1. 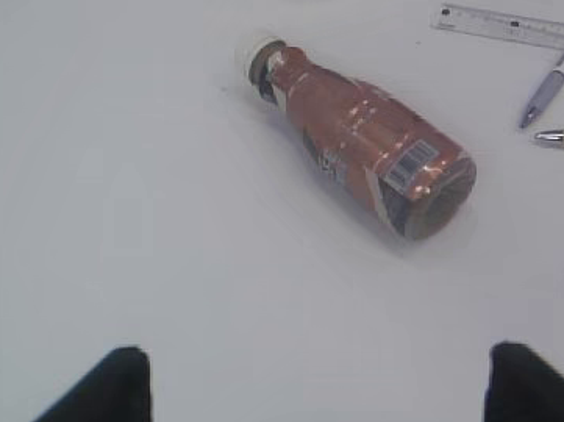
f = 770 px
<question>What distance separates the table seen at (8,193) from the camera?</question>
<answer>45.1 cm</answer>
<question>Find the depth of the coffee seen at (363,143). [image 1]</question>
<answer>40.7 cm</answer>
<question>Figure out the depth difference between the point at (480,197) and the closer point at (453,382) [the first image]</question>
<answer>7.0 cm</answer>
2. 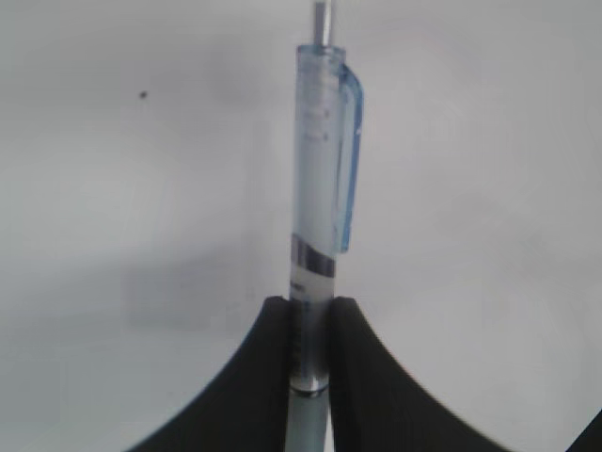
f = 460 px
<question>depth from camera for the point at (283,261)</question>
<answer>16.2 cm</answer>
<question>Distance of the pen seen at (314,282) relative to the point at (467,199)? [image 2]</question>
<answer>9.0 cm</answer>
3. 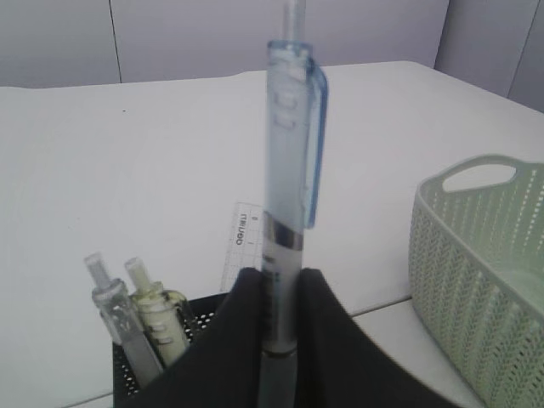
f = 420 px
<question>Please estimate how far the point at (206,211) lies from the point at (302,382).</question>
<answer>30.0 cm</answer>
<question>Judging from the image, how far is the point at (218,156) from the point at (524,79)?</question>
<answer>78.7 cm</answer>
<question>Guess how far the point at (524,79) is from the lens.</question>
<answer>93.4 cm</answer>
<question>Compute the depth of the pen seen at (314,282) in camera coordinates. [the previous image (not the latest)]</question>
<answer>10.9 cm</answer>
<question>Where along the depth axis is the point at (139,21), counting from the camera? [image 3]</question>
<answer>80.7 cm</answer>
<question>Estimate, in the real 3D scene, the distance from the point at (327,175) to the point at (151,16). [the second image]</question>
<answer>7.8 cm</answer>
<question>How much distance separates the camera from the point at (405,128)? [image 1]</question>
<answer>40.4 cm</answer>
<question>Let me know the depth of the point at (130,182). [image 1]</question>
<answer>45.6 cm</answer>
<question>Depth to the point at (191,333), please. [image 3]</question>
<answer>15.4 cm</answer>
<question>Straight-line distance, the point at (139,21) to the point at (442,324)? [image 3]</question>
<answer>76.9 cm</answer>
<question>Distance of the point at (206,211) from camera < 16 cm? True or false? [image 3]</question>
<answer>false</answer>
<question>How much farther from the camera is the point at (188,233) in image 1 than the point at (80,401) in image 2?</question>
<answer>27.7 cm</answer>
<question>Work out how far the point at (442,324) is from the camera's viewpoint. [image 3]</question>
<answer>25.8 cm</answer>
